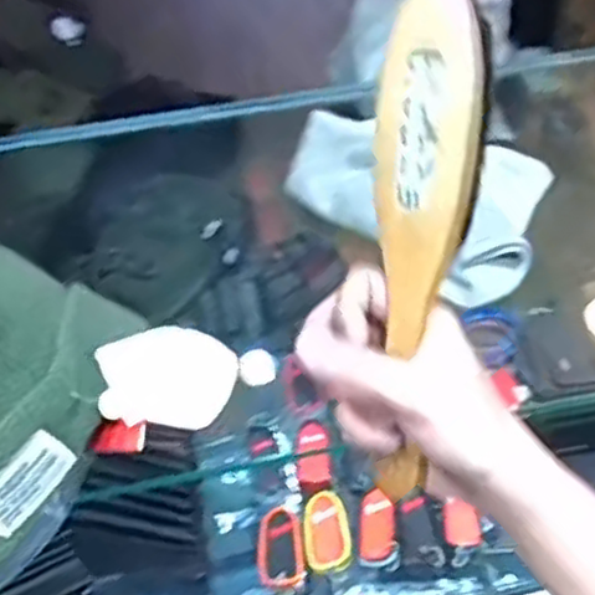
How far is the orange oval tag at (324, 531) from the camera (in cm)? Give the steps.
Edge pixels: (323, 490), (332, 573)
Real size ~ 7.9 cm
Apparent size = sqrt((332 - 323)**2 + (573 - 490)**2) = 83 px
Focal length ~ 870 px
Depth = focal length * real size / apparent size = 870 * 7.9 / 83 = 82.8 cm
